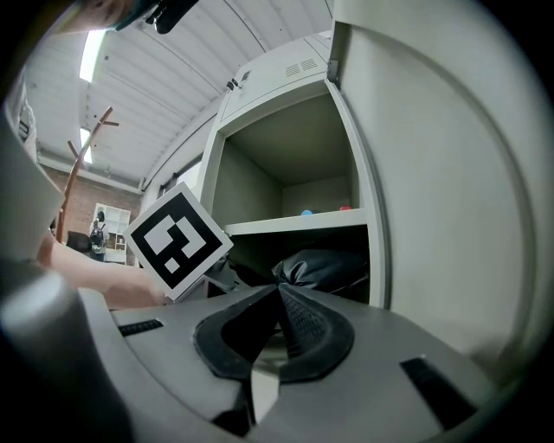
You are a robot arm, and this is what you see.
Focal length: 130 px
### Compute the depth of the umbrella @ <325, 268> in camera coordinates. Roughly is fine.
About 16 cm.

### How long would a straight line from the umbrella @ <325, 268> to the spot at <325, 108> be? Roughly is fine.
About 28 cm.

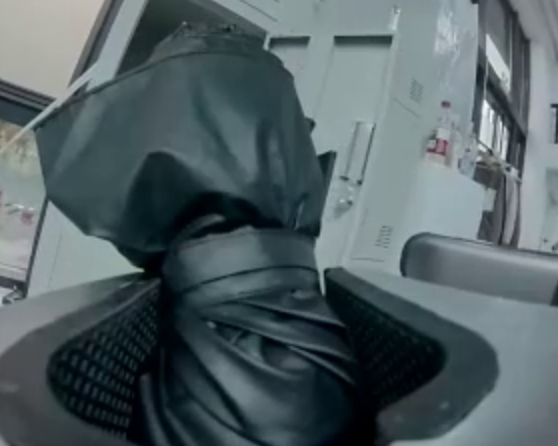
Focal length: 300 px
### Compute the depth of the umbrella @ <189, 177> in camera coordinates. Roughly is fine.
About 7 cm.

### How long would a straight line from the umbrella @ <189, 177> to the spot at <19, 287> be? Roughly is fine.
About 132 cm.

